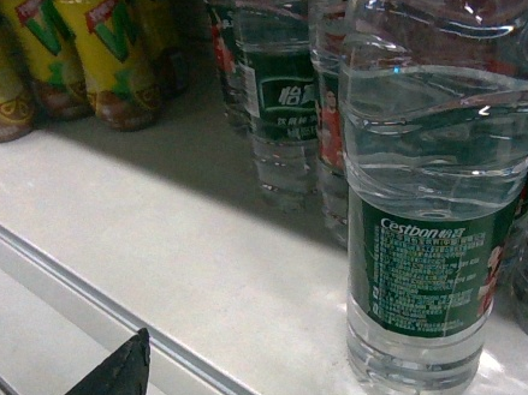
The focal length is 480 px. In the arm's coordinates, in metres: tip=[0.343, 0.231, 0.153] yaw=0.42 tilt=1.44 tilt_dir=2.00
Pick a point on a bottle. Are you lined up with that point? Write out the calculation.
Bottle: pixel (439, 180)
Where the gripper would land if lowered vertically: below the image
Offset right in the image ≈ 0.031 m
Offset up in the image ≈ 0.054 m
Image right, in the arm's axes = (cos(yaw), sin(yaw)) = (cos(0.42), sin(0.42)) = (0.913, 0.408)
Image up, in the arm's axes = (-sin(yaw), cos(yaw)) = (-0.408, 0.913)
Move = offset right · image right + offset up · image up = 0.031 · (0.913, 0.408) + 0.054 · (-0.408, 0.913) = (0.006, 0.062) m
New position = tip + move = (0.343, 0.231) + (0.006, 0.062) = (0.349, 0.293) m
Distance to move = √(0.006² + 0.062²) = 0.062 m
Lined up (within 0.02 m)? 0.062 ≥ 0.02, so no
